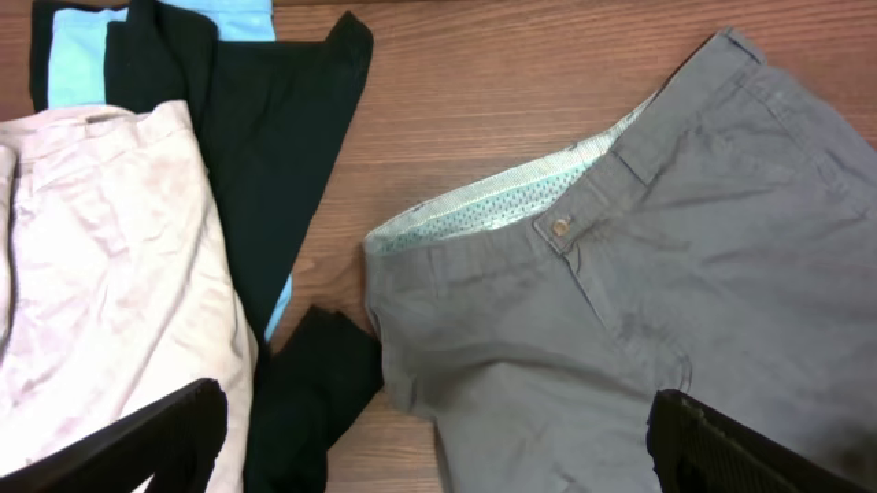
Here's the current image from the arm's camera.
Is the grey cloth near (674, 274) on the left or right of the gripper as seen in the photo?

right

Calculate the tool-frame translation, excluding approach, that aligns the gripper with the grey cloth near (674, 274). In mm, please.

222 right / 135 down

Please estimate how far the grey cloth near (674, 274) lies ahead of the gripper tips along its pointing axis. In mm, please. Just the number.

295

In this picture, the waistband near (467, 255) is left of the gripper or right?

right

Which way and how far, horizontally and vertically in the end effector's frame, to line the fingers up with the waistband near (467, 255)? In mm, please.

26 right / 119 down

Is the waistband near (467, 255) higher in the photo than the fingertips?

yes

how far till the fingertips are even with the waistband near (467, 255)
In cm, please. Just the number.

30.3

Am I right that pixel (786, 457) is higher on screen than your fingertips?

no

